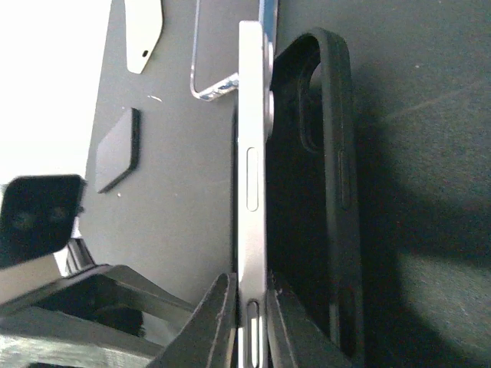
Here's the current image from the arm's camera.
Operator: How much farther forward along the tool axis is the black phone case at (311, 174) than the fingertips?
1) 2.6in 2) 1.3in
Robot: 2
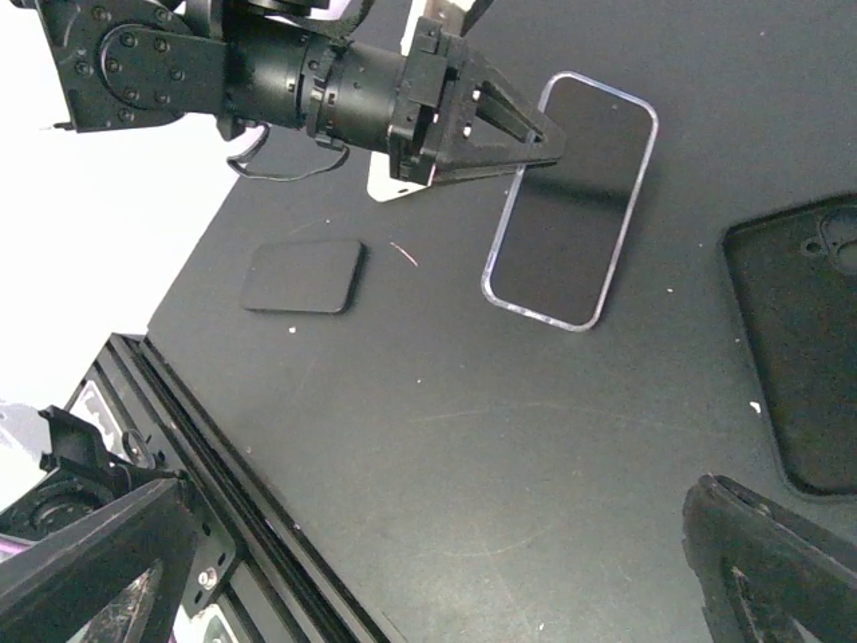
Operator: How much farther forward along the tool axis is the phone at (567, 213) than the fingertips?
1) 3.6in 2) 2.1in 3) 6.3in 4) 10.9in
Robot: 4
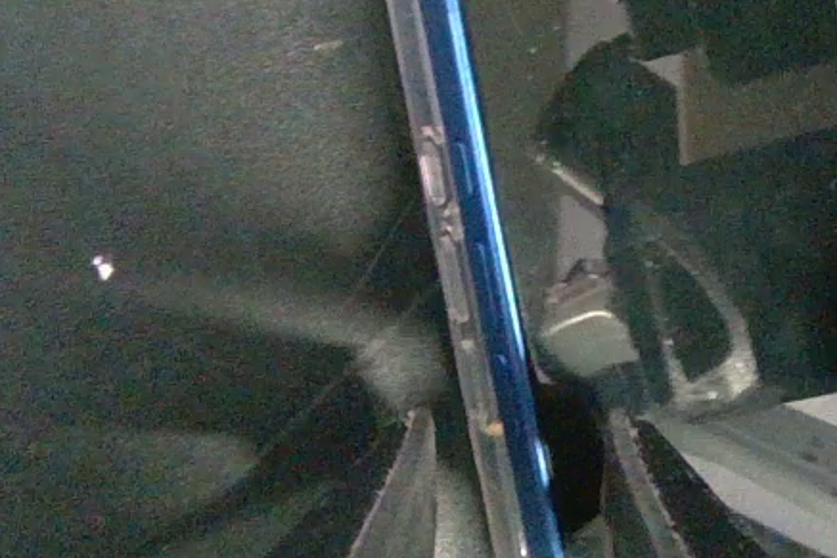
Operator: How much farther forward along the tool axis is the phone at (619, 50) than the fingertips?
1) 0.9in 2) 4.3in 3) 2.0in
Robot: 1
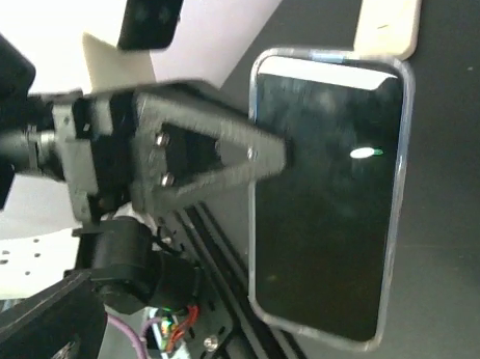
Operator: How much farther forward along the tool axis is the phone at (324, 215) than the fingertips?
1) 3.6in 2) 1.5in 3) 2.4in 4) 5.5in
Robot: 1
